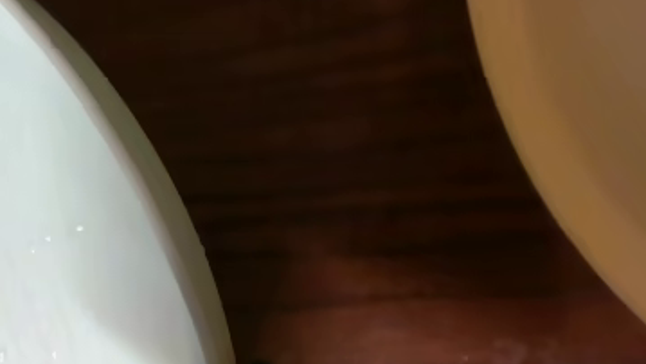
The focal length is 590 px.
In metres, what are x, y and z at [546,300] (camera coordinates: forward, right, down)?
(0.118, 0.041, 0.022)

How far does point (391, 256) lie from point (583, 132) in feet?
0.133

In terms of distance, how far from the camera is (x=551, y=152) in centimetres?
10.9

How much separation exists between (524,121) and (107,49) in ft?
0.285

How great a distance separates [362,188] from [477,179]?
0.022 meters

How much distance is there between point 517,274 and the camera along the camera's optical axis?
118mm

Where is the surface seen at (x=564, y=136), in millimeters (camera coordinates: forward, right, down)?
(109, 40, -8)

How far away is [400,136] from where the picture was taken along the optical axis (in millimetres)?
119

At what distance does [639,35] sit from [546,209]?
0.033m

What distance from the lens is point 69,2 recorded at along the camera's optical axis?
12.7cm

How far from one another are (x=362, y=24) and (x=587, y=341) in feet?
0.240

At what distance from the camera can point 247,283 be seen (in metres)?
0.127

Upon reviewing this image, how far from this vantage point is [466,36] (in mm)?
116

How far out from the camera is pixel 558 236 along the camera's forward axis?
0.117m

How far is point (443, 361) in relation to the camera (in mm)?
122

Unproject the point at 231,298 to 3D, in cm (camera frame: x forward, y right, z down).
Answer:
(12.7, -2.0, 2.6)

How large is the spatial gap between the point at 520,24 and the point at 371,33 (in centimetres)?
2.6

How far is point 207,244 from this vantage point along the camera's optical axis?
0.127 meters
